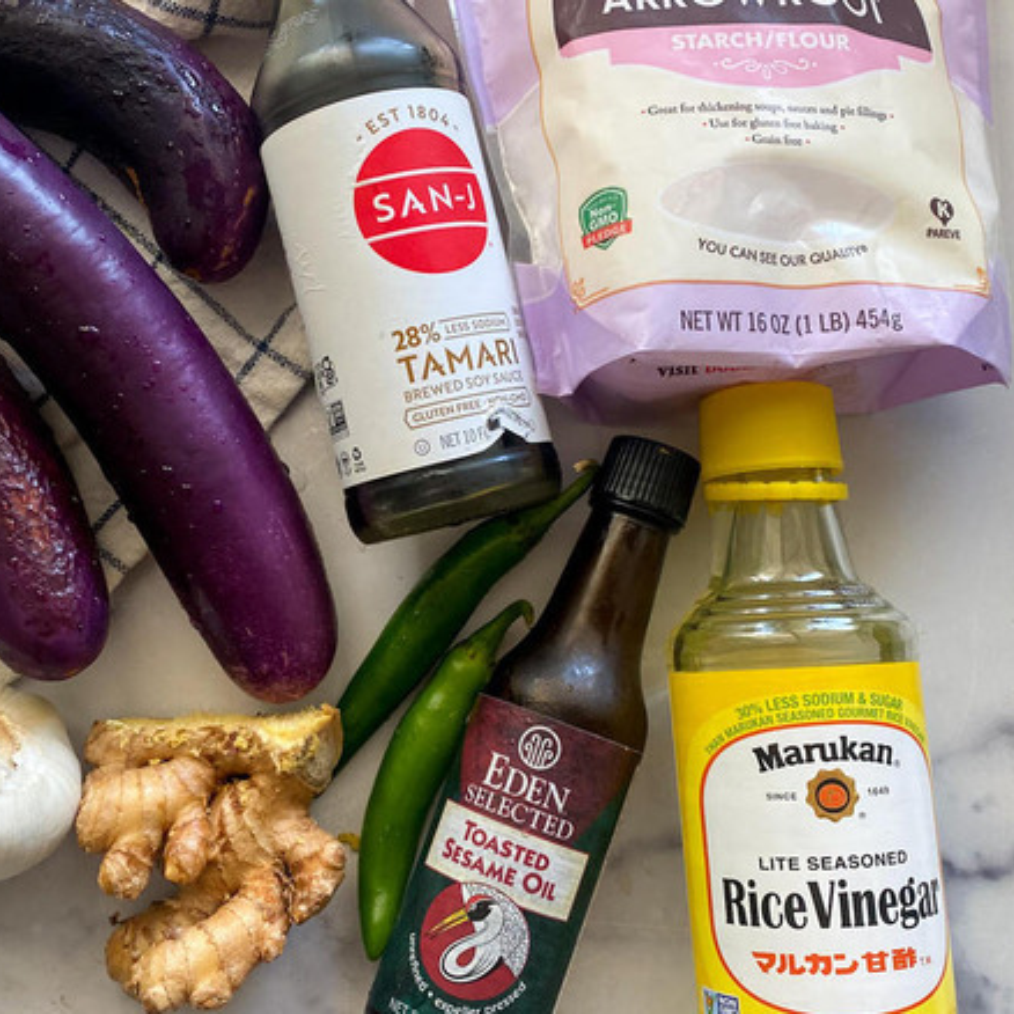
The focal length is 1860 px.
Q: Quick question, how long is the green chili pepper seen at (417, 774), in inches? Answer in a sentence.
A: Lengthwise, the green chili pepper seen at (417, 774) comes in at around 3.7 inches.
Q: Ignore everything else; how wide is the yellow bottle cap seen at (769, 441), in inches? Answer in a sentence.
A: A gripper closing on the yellow bottle cap seen at (769, 441) needs an opening of about 1.2 inches.
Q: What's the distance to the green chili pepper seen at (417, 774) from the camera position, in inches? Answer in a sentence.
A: The green chili pepper seen at (417, 774) is at a depth of 18.3 inches.
